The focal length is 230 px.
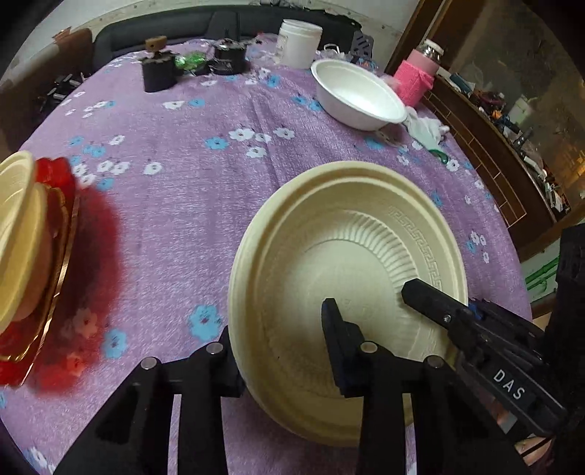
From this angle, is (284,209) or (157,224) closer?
(284,209)

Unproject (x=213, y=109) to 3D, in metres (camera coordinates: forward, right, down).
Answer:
(0.227, -0.096, -0.169)

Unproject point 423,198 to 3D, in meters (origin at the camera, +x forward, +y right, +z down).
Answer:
(0.116, 0.079, -0.029)

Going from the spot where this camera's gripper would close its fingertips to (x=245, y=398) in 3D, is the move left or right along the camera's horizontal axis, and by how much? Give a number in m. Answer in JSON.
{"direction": "left", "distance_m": 0.027}

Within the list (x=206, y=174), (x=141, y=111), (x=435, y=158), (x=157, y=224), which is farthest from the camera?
(x=435, y=158)

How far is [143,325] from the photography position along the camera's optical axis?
0.116 m

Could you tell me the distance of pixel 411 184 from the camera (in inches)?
4.49

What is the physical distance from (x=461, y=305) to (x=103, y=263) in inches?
9.53

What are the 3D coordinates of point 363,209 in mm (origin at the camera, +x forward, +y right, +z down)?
(126, 42, -22)

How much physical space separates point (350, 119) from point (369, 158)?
2.29 inches

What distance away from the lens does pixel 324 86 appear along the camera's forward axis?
215 mm

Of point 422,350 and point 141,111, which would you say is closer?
point 422,350

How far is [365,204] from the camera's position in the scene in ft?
0.405

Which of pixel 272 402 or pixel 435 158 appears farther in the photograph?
pixel 435 158

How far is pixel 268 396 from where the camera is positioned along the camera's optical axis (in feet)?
0.233

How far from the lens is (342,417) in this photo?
0.083 metres

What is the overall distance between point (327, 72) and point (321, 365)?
35.5cm

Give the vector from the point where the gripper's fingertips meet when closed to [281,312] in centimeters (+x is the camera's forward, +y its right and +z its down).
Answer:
(-1.9, -0.5, -0.1)

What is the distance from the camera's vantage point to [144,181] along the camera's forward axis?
163mm

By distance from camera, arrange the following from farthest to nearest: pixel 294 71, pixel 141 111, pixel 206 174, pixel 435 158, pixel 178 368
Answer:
pixel 294 71 > pixel 435 158 > pixel 141 111 > pixel 206 174 > pixel 178 368

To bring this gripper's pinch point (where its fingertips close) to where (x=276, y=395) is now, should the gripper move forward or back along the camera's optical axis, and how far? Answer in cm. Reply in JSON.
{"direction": "back", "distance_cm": 5.5}

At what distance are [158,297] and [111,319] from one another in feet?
0.135

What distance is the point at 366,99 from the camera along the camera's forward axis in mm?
287

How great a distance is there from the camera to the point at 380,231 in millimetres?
136

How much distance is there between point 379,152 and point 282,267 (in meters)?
0.228

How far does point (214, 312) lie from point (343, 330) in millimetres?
82

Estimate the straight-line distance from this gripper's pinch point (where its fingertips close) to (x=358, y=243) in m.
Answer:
0.056
